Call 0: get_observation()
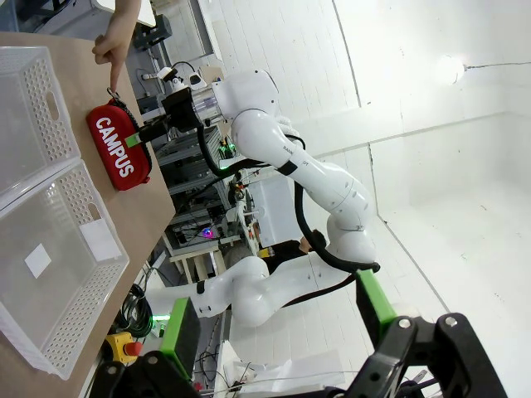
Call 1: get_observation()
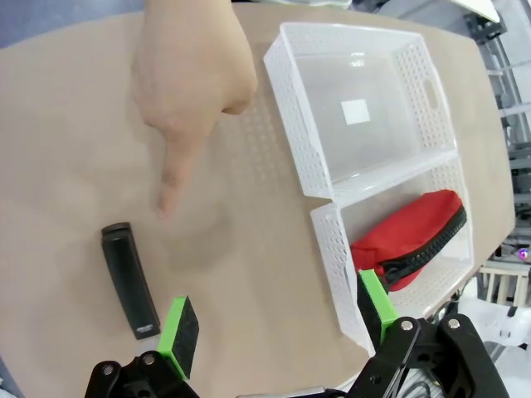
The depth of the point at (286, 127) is 0.367 metres.
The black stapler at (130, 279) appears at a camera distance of 0.261 metres.
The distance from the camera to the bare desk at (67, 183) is 0.248 metres.
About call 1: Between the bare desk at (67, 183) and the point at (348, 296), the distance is 0.342 metres.
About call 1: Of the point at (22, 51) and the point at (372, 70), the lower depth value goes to the point at (22, 51).
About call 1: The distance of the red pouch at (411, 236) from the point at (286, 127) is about 0.238 metres.
